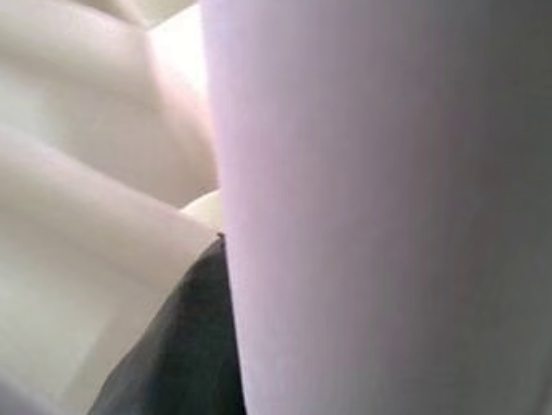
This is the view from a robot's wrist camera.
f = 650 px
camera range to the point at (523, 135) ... 45mm
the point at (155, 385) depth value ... 61mm
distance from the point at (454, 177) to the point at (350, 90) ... 10mm
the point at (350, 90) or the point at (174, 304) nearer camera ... The point at (350, 90)
